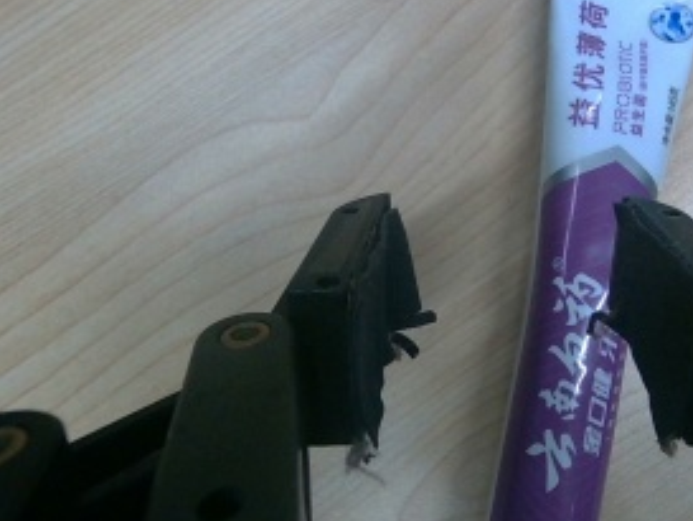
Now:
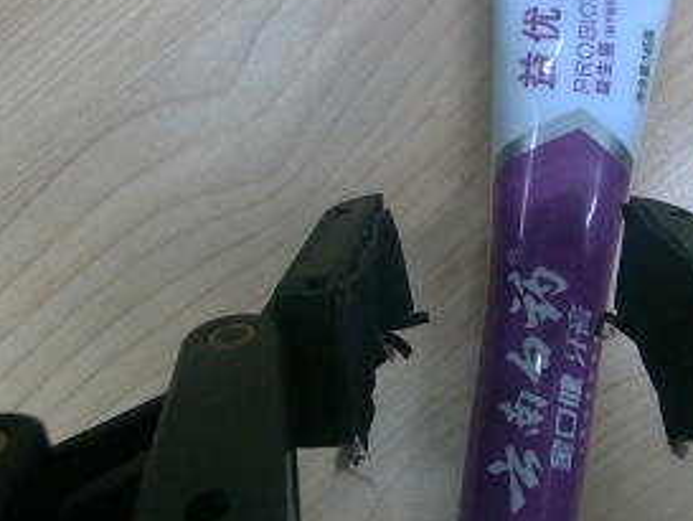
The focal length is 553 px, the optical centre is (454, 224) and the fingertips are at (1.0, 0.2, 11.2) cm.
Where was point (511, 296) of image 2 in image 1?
[555, 297]
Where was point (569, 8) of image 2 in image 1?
[611, 66]
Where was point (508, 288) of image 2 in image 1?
[553, 290]
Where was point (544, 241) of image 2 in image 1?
[584, 252]
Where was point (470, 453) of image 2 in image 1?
[509, 438]
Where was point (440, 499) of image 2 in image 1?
[468, 494]
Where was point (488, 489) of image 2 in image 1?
[524, 472]
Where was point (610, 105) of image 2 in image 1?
[642, 144]
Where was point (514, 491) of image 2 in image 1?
[549, 471]
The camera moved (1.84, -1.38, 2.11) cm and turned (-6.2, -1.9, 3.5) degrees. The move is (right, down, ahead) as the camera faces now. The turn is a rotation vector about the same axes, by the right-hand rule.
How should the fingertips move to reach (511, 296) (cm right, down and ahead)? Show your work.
In image 1: (555, 297)
Lens distortion: small
Without the rotation = (555, 297) rotated by (6.2, 1.9, -3.5) degrees = (576, 230)
Disparity in y = 230 − 296 = -66 px
Pixels from centre = 230 − 224 = 6 px
Depth = (focal length × move down − pixels from centre × move ahead) ÷ disparity = (553 × (-1.38) − 6 × 2.11) ÷ (-66) = (-763.14 − 12.66) ÷ (-66) = -775.8 ÷ (-66) = 11.8 cm
Right of the camera = (x − centre x) × depth ÷ focal length = (511 − 454) × 11.8 ÷ 553 = 1.2 cm
Down from the camera = (y − centre y) × depth ÷ focal length = (296 − 224) × 11.8 ÷ 553 = 1.5 cm
From the fingertips = (right, down, depth) − fingertips = (1.2, 1.5, 11.8) − (1.0, 0.2, 11.2) = (0.2, 1.3, 0.6) cm
Between the fingers? maybe
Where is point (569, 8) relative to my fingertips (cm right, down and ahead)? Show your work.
In image 1: (611, 66)
Lens distortion: small
Without the rotation = (611, 66) rotated by (6.2, 1.9, -3.5) degrees = (625, -14)
Disparity in x = 625 − 569 = 56 px
Pixels from centre = 625 − 454 = 171 px
Depth = (focal length × move right − pixels from centre × move ahead) ÷ disparity = (553 × 1.84 − 171 × 2.11) ÷ 56 = (1017.52 − 360.81) ÷ 56 = 656.71 ÷ 56 = 11.7 cm
Right of the camera = (x − centre x) × depth ÷ focal length = (569 − 454) × 11.7 ÷ 553 = 2.4 cm
Down from the camera = (y − centre y) × depth ÷ focal length = (8 − 224) × 11.7 ÷ 553 = -4.6 cm
From the fingertips = (right, down, depth) − fingertips = (2.4, -4.6, 11.7) − (1.0, 0.2, 11.2) = (1.4, -4.8, 0.5) cm
Between the fingers? no
